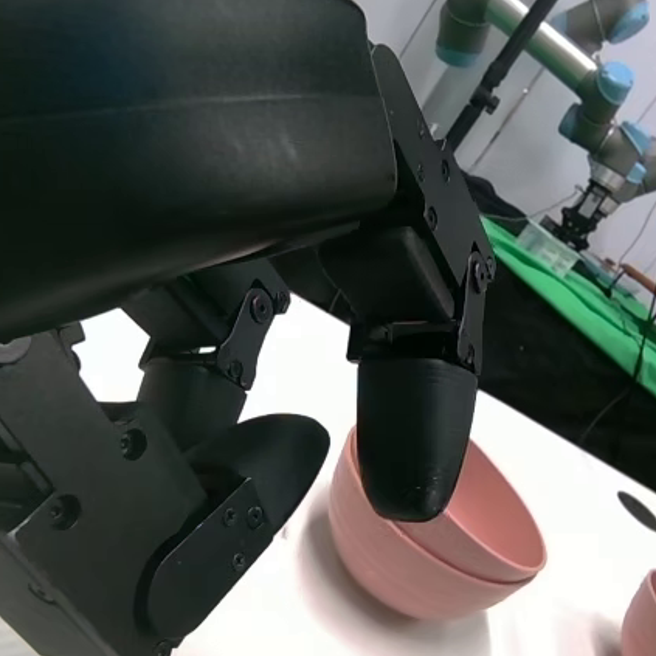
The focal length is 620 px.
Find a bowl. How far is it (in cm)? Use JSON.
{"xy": [388, 563], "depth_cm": 26.9}
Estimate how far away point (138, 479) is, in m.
0.086
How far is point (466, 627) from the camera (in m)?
0.326
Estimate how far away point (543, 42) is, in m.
1.251
